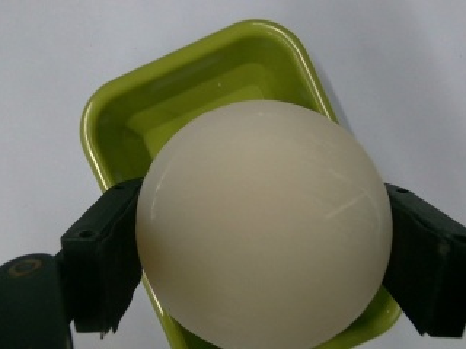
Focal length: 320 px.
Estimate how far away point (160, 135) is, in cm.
14.5
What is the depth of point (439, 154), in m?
0.148
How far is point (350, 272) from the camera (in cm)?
7.6
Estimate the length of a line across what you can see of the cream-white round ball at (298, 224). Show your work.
Actual size ~ 6.4 cm
Opposite edges: (137, 224), (391, 224)
Apparent size = 391 - 137 = 254 px
